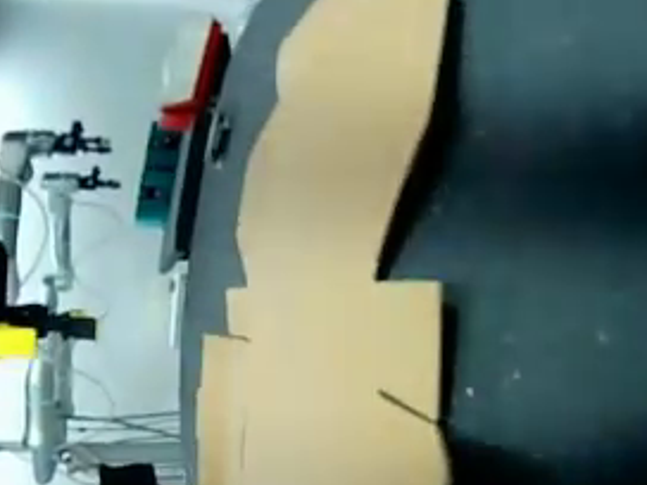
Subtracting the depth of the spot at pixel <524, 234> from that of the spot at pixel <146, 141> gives 306.0 cm.
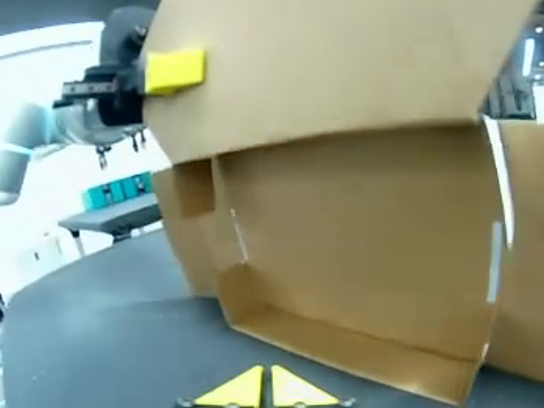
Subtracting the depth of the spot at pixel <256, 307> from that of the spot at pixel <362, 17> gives -16.6 cm.
